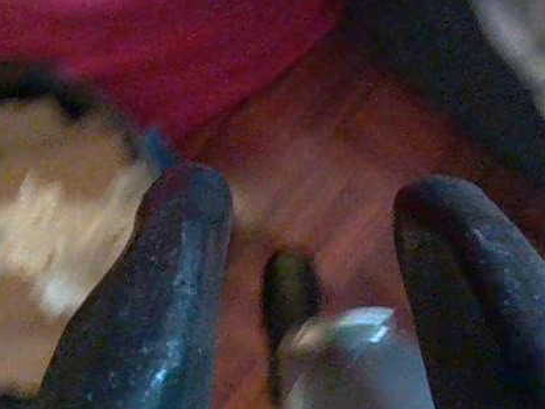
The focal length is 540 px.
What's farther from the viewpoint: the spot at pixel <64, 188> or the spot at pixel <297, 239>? The spot at pixel <297, 239>
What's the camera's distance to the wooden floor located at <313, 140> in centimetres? About 65.5 cm
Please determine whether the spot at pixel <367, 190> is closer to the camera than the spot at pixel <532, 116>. No
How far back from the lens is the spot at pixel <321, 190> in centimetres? About 65.5 cm
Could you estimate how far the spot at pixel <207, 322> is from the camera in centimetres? About 6.6 cm
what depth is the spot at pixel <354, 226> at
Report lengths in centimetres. About 65.5 cm
